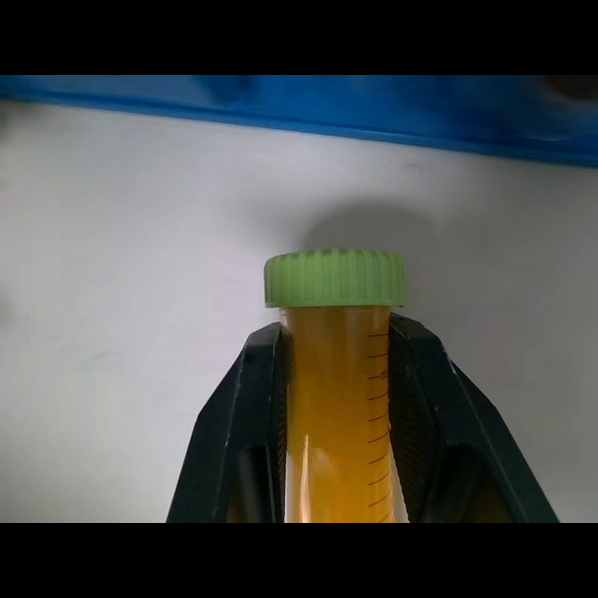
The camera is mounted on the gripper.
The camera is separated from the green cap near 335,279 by 0.08 metres.
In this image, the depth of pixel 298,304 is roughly 0.08 metres.
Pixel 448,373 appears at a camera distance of 0.07 metres.
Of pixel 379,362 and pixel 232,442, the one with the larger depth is pixel 379,362.
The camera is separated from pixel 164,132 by 0.12 metres.
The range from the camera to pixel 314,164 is 0.11 metres.
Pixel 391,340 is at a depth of 0.09 metres.
